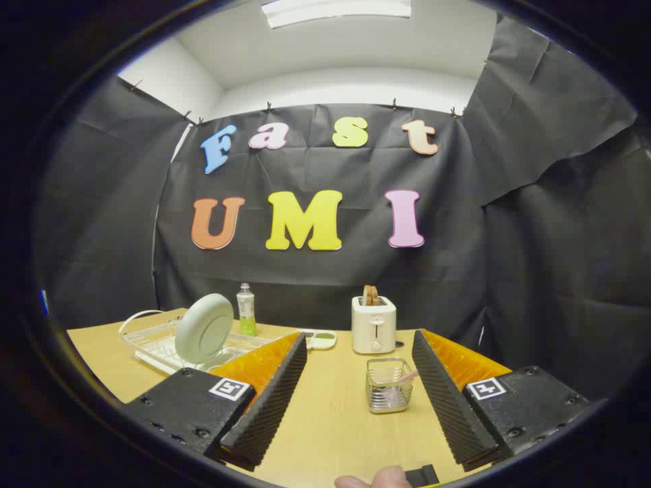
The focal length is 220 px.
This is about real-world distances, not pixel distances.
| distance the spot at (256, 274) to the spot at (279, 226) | 10.4 inches |
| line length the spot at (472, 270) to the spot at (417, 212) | 15.5 inches |
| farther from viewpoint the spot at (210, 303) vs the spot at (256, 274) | the spot at (256, 274) |
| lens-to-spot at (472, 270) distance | 31.6 inches |
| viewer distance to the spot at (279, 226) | 38.0 inches |
